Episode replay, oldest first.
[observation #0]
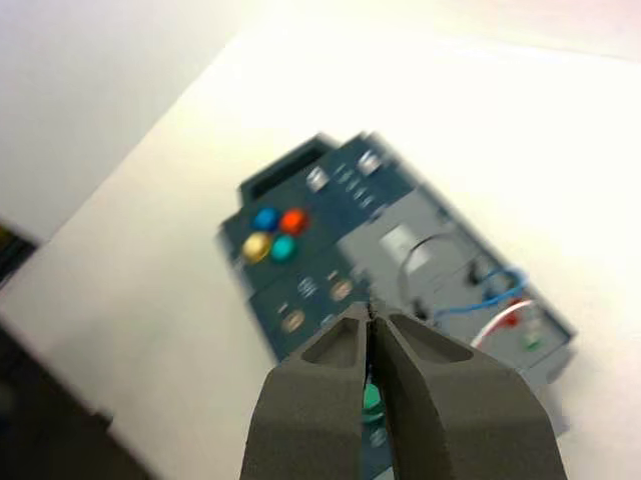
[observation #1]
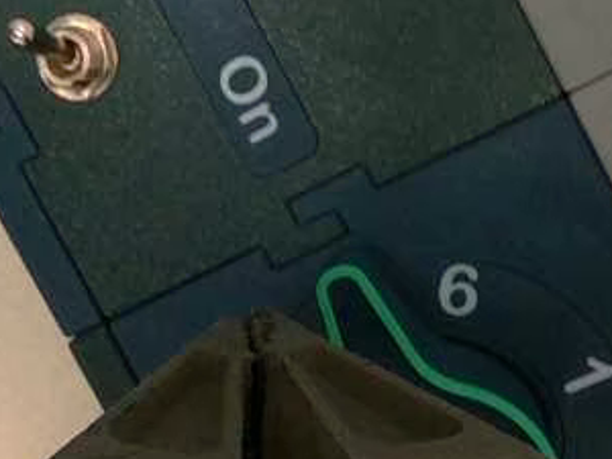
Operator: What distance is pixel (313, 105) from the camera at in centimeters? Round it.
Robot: 16
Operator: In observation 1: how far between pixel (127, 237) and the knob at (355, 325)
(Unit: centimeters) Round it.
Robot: 5
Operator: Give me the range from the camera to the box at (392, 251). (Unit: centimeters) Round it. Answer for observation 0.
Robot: 41
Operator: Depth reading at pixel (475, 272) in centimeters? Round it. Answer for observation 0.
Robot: 38
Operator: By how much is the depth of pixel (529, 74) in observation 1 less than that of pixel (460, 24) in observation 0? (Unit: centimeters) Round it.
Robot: 50
